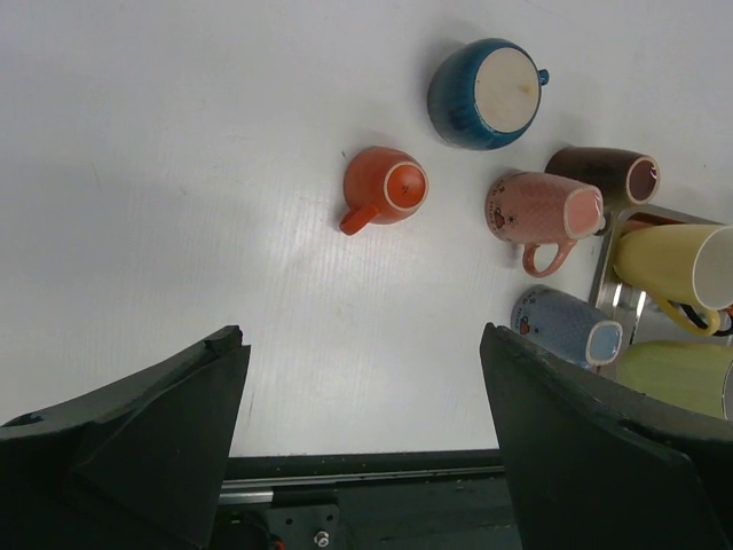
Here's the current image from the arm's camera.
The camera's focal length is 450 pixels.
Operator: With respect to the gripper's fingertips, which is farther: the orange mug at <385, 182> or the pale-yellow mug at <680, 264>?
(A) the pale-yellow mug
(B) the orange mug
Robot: A
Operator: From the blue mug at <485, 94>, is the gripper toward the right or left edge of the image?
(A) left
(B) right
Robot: A
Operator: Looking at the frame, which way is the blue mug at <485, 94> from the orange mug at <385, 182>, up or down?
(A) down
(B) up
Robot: B
